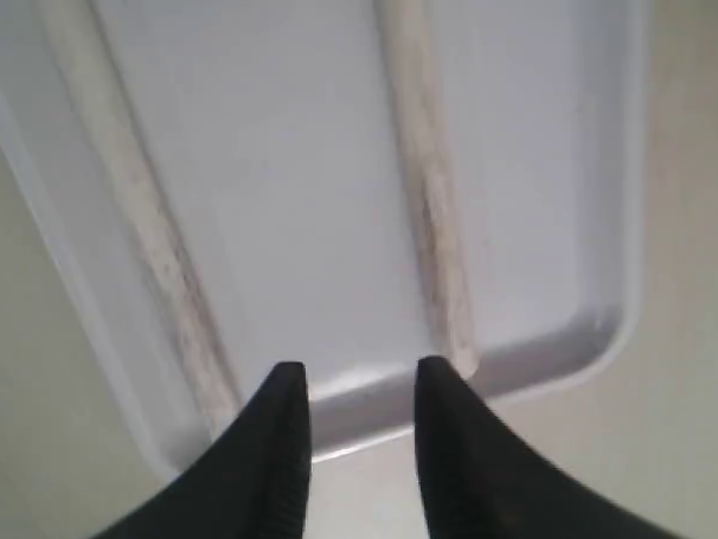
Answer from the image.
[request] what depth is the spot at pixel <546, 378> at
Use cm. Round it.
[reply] 24 cm.
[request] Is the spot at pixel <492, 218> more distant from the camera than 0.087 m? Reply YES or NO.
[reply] YES.
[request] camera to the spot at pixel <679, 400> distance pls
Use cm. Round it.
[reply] 27 cm.
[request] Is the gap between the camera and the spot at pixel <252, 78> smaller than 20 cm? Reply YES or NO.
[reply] YES.
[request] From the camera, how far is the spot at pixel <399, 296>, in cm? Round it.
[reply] 22 cm.
